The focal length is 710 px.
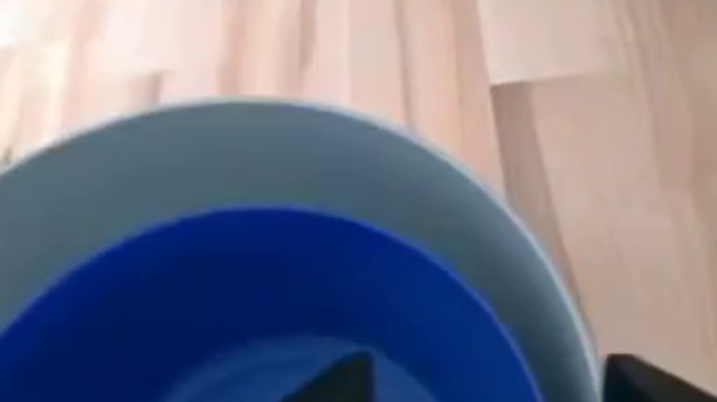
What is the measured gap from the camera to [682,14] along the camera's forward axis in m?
0.245

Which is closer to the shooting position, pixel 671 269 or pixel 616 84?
pixel 671 269

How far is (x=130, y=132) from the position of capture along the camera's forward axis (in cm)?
17.4

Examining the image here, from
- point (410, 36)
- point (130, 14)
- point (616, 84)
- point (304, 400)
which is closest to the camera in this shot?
point (304, 400)

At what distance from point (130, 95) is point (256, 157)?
0.366 feet

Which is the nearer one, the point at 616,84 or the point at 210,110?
the point at 210,110

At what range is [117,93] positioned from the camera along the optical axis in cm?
26.6

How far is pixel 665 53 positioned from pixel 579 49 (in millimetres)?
29

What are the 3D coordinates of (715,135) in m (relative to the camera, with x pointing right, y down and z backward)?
(0.112, -0.021, -0.215)

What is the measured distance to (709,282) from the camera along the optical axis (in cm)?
18.8

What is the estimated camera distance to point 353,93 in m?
0.248

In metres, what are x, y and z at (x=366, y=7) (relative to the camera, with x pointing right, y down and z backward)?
(0.004, -0.070, -0.270)

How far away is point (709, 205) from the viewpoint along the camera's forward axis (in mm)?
201

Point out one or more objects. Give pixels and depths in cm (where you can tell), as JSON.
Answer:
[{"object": "pale grey bowl", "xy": [51, 220]}, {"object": "dark blue bowl", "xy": [161, 372], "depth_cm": 17.0}]

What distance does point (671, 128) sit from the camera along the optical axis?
21.8 centimetres

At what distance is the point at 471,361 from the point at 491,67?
5.23 inches

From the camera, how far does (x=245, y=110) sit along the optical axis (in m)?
0.169
